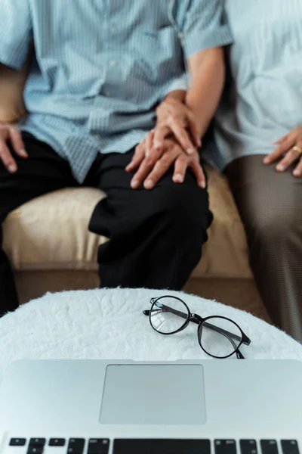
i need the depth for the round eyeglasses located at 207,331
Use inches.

34.5

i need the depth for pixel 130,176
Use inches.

50.0

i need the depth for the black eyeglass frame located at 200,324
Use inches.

34.0

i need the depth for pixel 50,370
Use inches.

32.4

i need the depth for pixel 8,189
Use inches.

49.4

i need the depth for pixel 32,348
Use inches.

34.1

